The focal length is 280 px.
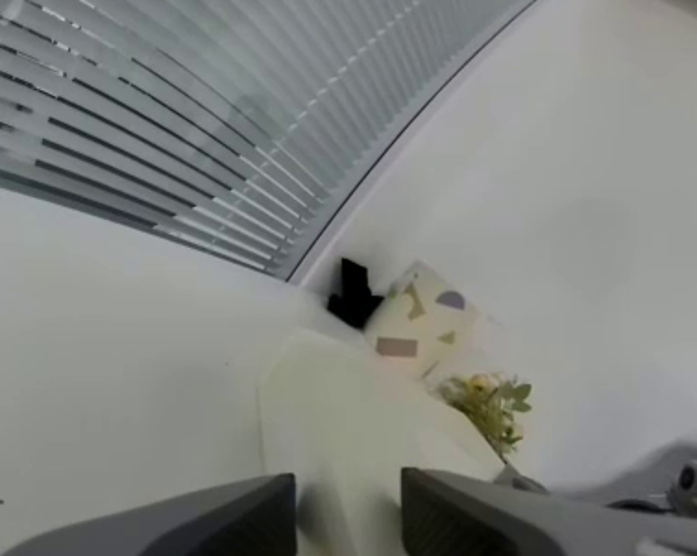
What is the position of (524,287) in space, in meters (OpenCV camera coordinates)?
(0.396, 0.007, 0.576)

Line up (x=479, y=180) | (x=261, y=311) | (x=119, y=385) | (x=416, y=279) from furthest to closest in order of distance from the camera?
(x=479, y=180) > (x=416, y=279) > (x=261, y=311) > (x=119, y=385)

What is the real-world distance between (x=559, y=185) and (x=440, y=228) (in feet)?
1.02

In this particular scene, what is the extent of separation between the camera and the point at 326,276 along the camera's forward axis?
0.57 m

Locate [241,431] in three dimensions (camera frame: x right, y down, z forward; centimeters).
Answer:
(-6.7, 9.2, 14.6)

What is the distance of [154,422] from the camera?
112 mm

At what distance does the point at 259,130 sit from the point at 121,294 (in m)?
0.29

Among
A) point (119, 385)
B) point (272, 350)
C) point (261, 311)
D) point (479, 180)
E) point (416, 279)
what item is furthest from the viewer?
point (479, 180)

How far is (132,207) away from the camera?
0.30 m

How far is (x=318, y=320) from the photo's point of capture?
0.44 metres

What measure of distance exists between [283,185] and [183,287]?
0.837ft

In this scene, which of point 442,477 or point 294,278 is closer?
point 442,477

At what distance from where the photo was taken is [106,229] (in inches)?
9.59

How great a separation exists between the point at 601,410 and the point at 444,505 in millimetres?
650

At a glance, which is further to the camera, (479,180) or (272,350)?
(479,180)

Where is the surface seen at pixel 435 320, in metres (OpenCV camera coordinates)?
(0.156, 0.073, 0.484)

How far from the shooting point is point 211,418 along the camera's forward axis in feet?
0.46

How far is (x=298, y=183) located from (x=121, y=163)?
0.863ft

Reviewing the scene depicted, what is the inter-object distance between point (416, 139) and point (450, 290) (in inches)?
11.50

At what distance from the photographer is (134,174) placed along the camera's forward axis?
28.6 cm

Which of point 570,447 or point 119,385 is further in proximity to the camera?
point 570,447

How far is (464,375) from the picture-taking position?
1.635ft

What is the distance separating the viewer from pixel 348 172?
0.52 meters
